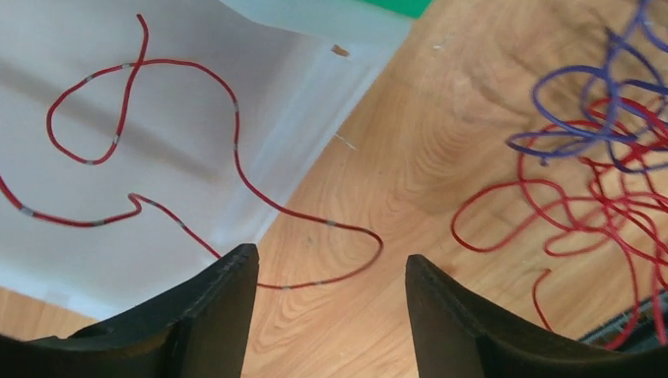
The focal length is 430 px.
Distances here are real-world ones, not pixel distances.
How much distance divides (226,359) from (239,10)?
83 mm

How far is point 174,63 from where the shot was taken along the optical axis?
164 millimetres

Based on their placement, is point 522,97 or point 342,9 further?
point 522,97

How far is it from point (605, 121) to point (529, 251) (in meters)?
0.077

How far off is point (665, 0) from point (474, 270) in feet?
0.474

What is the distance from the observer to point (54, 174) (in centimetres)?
19.3

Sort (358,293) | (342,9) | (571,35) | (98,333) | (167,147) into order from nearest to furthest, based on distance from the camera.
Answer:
(98,333) < (342,9) < (571,35) < (167,147) < (358,293)

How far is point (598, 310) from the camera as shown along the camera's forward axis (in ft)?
0.835

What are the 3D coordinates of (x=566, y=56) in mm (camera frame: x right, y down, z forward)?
(89, -51, 164)

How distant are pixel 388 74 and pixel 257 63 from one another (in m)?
0.051

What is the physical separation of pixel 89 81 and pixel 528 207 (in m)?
0.203

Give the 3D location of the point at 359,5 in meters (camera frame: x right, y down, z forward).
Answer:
(0.006, -0.043, 0.102)

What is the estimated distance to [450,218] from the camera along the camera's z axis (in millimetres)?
212

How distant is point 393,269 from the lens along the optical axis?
0.766ft

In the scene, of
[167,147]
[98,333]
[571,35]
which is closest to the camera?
[98,333]

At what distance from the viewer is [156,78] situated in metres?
0.168

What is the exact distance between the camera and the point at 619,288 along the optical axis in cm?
24.2

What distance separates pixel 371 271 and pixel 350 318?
43mm

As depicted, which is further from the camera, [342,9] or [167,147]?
[167,147]

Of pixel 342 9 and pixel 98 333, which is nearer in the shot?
pixel 98 333

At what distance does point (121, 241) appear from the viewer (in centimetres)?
22.0

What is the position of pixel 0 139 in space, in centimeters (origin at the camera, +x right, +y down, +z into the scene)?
(-14.4, -2.2, 18.2)

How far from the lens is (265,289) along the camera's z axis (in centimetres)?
24.4
